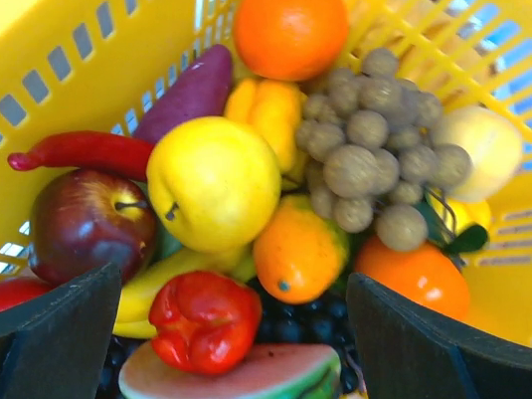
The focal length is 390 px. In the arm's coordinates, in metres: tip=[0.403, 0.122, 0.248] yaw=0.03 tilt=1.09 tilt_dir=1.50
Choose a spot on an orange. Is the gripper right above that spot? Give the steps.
Orange: at (290, 29)
Where the gripper would land: (210, 287)
Error right in the image ≈ 0.042 m
Error up in the image ≈ 0.158 m
Image right, in the arm's axes = (cos(yaw), sin(yaw)) = (cos(0.03), sin(0.03)) = (1.000, 0.030)
Image up, in the arm's axes = (-sin(yaw), cos(yaw)) = (-0.030, 1.000)
Move = error right · image right + error up · image up = 0.042 · (1.000, 0.030) + 0.158 · (-0.030, 1.000) = (0.037, 0.159) m
New position = tip + move = (0.403, 0.122) + (0.037, 0.159) = (0.440, 0.281) m
Distance to move = √(0.037² + 0.159²) = 0.163 m
Lined up (within 0.02 m)? 0.163 ≥ 0.02, so no
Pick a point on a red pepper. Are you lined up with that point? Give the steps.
Red pepper: at (205, 320)
Where the gripper would land: (210, 287)
Error right in the image ≈ -0.003 m
Error up in the image ≈ -0.018 m
Image right, in the arm's axes = (cos(yaw), sin(yaw)) = (cos(0.03), sin(0.03)) = (1.000, 0.030)
Image up, in the arm's axes = (-sin(yaw), cos(yaw)) = (-0.030, 1.000)
Move = error right · image right + error up · image up = -0.003 · (1.000, 0.030) + (-0.018) · (-0.030, 1.000) = (-0.002, -0.018) m
New position = tip + move = (0.403, 0.122) + (-0.002, -0.018) = (0.401, 0.104) m
Distance to move = √((-0.002)² + (-0.018)²) = 0.018 m
Lined up (within 0.02 m)? 0.018 < 0.02, so yes
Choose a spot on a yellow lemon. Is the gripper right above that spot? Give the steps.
Yellow lemon: at (214, 181)
Where the gripper would land: (210, 287)
Error right in the image ≈ -0.003 m
Error up in the image ≈ 0.054 m
Image right, in the arm's axes = (cos(yaw), sin(yaw)) = (cos(0.03), sin(0.03)) = (1.000, 0.030)
Image up, in the arm's axes = (-sin(yaw), cos(yaw)) = (-0.030, 1.000)
Move = error right · image right + error up · image up = -0.003 · (1.000, 0.030) + 0.054 · (-0.030, 1.000) = (-0.005, 0.054) m
New position = tip + move = (0.403, 0.122) + (-0.005, 0.054) = (0.398, 0.176) m
Distance to move = √((-0.005)² + 0.054²) = 0.054 m
Lined up (within 0.02 m)? 0.054 ≥ 0.02, so no
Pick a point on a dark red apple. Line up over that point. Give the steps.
Dark red apple: at (88, 224)
Where the gripper would land: (210, 287)
Error right in the image ≈ -0.069 m
Error up in the image ≈ 0.033 m
Image right, in the arm's axes = (cos(yaw), sin(yaw)) = (cos(0.03), sin(0.03)) = (1.000, 0.030)
Image up, in the arm's axes = (-sin(yaw), cos(yaw)) = (-0.030, 1.000)
Move = error right · image right + error up · image up = -0.069 · (1.000, 0.030) + 0.033 · (-0.030, 1.000) = (-0.070, 0.031) m
New position = tip + move = (0.403, 0.122) + (-0.070, 0.031) = (0.333, 0.153) m
Distance to move = √((-0.070)² + 0.031²) = 0.077 m
Lined up already (within 0.02 m)? 0.077 ≥ 0.02, so no
